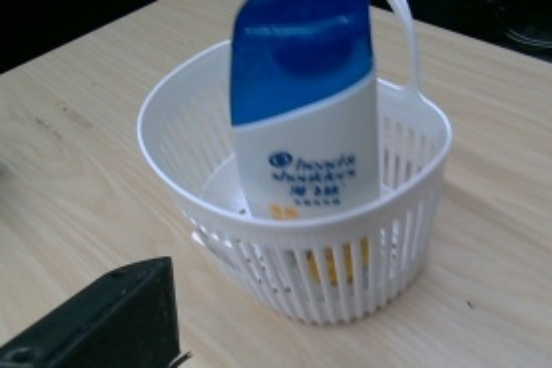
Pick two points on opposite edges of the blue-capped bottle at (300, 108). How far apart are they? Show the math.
Real size: about 5.4 cm
Edge pixels: (232, 110), (375, 106)
Size in pixels = sqrt((375 - 232)^2 + (110 - 106)^2) = 143 px
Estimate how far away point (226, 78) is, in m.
0.261
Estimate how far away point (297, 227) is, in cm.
17.0
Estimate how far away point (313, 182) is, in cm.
17.2
